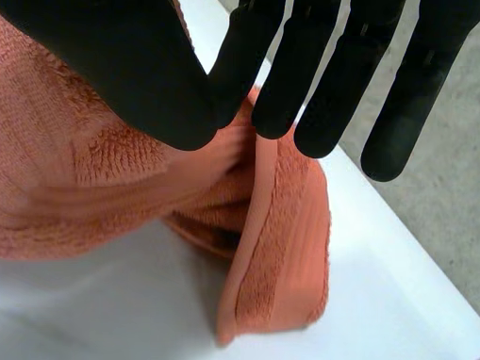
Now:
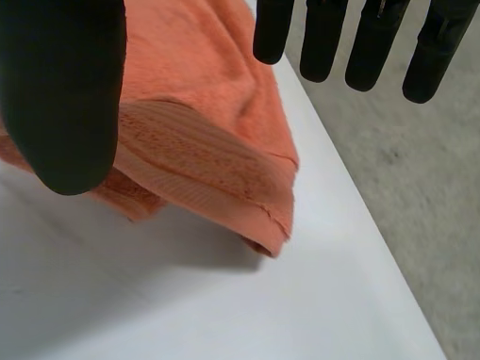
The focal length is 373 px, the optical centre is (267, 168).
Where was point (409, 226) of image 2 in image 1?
[427, 207]
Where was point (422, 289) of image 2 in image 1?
[453, 267]
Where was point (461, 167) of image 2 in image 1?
[467, 138]
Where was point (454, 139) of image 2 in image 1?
[454, 113]
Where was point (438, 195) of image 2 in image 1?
[450, 171]
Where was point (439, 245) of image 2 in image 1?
[461, 220]
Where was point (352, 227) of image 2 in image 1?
[368, 223]
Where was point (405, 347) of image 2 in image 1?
[445, 331]
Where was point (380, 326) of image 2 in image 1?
[414, 318]
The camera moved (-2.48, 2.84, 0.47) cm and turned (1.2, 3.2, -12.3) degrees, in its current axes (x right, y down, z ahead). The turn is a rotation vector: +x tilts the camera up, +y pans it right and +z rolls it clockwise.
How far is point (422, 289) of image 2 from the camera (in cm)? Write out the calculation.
In image 1: (453, 267)
Lens distortion: small
With the camera's turn undone = (453, 267) rotated by (-1.2, -3.2, 12.3) degrees = (404, 307)
Parallax in x = 404 - 422 = -18 px
Pixels from centre = 404 - 267 = 137 px
Depth = (focal length * move right - pixels from centre * move ahead) / parallax = (373 * (-2.48) - 137 * 0.47) / (-18) = (-925.04 - 64.39) / (-18) = -989.43 / (-18) = 55.0 cm
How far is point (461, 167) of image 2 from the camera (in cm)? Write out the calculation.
In image 1: (467, 138)
Lens distortion: small
With the camera's turn undone = (467, 138) rotated by (-1.2, -3.2, 12.3) degrees = (442, 186)
Parallax in x = 442 - 461 = -19 px
Pixels from centre = 442 - 267 = 175 px
Depth = (focal length * move right - pixels from centre * move ahead) / parallax = (373 * (-2.48) - 175 * 0.47) / (-19) = (-925.04 - 82.25) / (-19) = -1007.29 / (-19) = 53.0 cm
